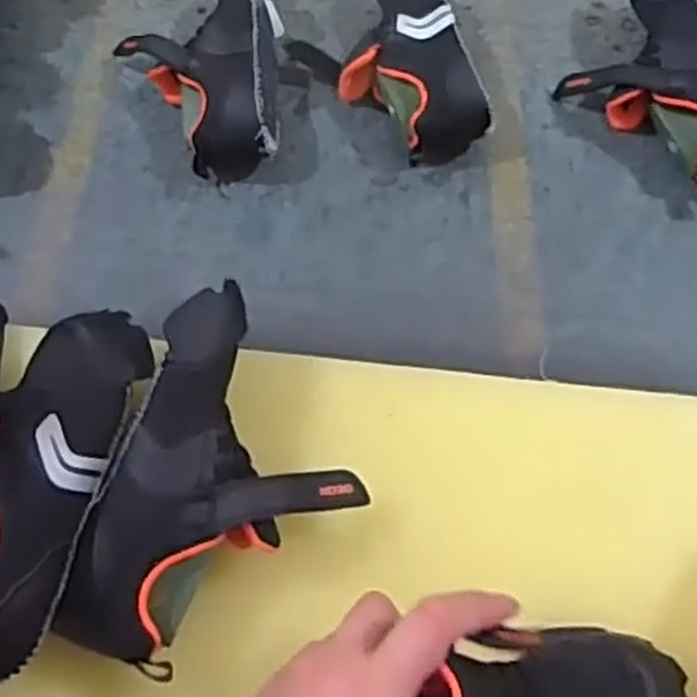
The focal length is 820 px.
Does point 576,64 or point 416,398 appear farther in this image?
point 576,64

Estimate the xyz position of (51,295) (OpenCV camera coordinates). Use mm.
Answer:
(-217, -40, 582)

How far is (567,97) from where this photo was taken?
68.2 cm

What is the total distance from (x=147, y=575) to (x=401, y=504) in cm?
15.1

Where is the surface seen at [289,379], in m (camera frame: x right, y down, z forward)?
(-0.037, 0.014, 0.498)

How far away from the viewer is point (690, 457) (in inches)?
21.00

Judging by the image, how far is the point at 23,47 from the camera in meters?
0.68

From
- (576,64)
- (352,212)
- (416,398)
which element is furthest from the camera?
(576,64)

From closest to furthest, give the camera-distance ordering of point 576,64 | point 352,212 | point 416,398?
point 416,398
point 352,212
point 576,64

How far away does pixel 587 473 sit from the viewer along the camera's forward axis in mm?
529

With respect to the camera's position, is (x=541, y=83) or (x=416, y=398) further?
(x=541, y=83)

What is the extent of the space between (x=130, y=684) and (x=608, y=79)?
531 millimetres

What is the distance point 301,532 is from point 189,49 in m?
0.37

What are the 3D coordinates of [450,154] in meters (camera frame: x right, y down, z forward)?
(0.080, -0.155, 0.636)

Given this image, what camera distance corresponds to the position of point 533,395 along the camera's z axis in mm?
546

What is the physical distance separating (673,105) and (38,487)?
52.0 centimetres

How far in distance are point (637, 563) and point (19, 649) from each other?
330mm

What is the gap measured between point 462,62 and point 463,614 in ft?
1.29

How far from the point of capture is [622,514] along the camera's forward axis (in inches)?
20.55

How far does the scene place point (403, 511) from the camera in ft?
1.66

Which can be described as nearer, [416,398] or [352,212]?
[416,398]

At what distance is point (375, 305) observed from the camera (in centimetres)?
59.9

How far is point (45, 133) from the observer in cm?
64.0
